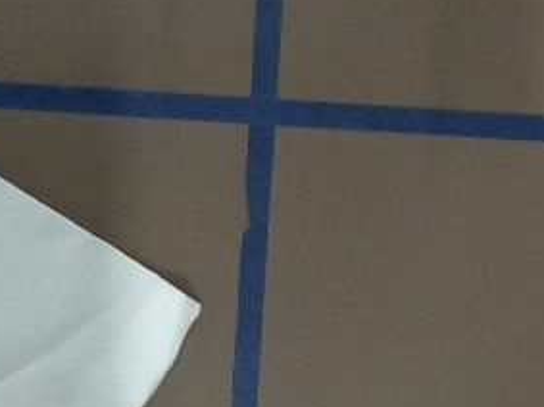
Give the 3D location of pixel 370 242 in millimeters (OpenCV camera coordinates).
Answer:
(37, 15, 335)

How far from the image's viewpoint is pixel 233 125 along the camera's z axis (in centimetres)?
33.2

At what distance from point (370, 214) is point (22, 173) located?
131mm

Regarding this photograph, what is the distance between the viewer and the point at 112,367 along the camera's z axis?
331 mm

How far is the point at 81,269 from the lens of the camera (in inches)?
13.01

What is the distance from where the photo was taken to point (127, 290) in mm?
331

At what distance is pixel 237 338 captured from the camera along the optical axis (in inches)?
13.16

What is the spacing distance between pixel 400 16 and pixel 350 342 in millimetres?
124

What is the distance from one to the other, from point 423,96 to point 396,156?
0.024 meters

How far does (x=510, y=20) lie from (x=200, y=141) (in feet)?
0.405

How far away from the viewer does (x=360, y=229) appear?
33.5 cm

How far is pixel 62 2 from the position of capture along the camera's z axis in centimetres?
32.9

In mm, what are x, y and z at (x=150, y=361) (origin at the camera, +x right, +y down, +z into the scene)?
(-46, 60, 332)

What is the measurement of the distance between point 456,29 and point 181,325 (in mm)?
151

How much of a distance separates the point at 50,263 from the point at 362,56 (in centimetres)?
14.0

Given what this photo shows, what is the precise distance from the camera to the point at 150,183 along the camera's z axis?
0.332m

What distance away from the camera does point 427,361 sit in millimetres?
337

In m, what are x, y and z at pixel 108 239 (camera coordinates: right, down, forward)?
(-0.061, 0.013, 0.332)
